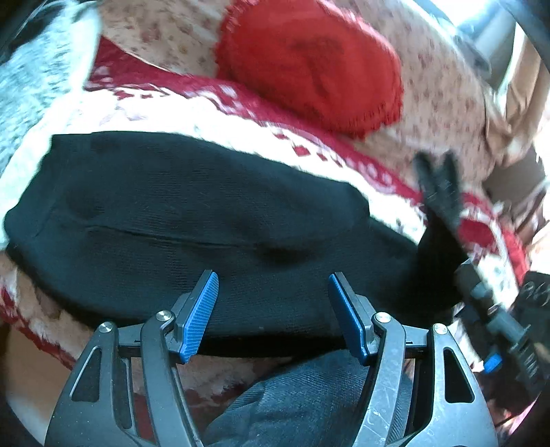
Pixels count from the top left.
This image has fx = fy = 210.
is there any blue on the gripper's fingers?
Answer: yes, on the tips
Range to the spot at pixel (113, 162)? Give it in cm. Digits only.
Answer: 11.3
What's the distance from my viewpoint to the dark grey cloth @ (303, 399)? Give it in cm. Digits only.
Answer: 8.7
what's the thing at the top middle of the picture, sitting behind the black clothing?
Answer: it's a red cushion.
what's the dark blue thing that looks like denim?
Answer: a piece of denim-like fabric
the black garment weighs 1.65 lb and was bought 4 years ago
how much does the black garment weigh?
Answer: the black garment weighs 1.65 lb.
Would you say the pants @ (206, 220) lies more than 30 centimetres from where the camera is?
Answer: no
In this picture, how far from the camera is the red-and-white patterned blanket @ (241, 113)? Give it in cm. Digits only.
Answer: 25.0
